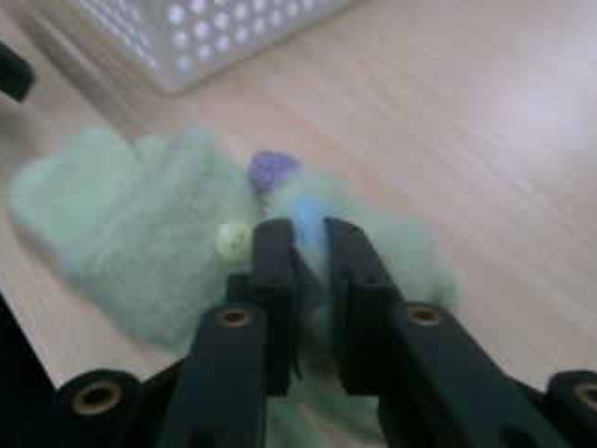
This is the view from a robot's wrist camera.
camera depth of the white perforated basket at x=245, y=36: 26.3 centimeters
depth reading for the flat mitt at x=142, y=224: 14.3 centimeters
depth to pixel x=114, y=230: 15.1 centimeters
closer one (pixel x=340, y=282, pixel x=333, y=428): pixel x=340, y=282
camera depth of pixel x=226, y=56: 26.4 centimeters
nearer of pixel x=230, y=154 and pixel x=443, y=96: pixel x=230, y=154
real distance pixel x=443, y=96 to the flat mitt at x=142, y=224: 21.7 centimeters
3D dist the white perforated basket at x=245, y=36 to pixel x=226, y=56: 1.8 centimeters
